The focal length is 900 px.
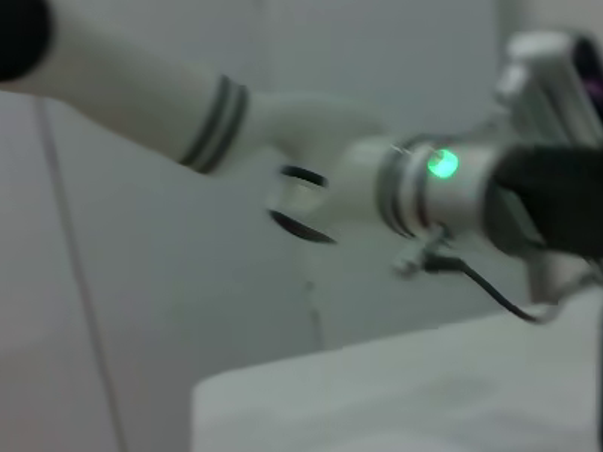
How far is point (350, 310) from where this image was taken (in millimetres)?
1736

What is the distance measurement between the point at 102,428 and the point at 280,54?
792 mm

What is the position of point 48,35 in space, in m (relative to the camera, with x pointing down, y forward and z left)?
(-0.092, 0.452, 0.121)

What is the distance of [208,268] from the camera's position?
1.716 m

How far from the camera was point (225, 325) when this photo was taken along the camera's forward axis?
174.5 centimetres

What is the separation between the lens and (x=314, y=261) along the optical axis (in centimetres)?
171.1

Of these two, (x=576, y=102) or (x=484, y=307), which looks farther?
(x=484, y=307)

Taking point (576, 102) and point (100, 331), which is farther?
point (100, 331)

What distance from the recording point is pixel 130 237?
169.4 cm

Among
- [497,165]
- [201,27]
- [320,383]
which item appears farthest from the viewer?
[201,27]

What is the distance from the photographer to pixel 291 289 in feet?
5.686

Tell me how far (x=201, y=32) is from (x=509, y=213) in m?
1.316

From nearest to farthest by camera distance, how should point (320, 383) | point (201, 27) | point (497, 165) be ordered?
point (497, 165)
point (320, 383)
point (201, 27)

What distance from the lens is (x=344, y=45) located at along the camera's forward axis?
1.607 m

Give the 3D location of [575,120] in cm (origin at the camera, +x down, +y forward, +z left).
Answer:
(-5.1, 43.3, -13.2)

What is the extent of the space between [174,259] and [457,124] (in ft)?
1.895

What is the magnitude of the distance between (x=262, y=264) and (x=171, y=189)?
218 mm

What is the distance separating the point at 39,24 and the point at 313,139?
14.8 cm

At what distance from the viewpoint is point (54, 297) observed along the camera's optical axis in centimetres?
170.8

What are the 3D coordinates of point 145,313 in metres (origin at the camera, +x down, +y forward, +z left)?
(0.166, 1.728, 0.293)

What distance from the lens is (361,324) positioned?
1.745 metres

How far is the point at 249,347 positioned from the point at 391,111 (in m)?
0.533
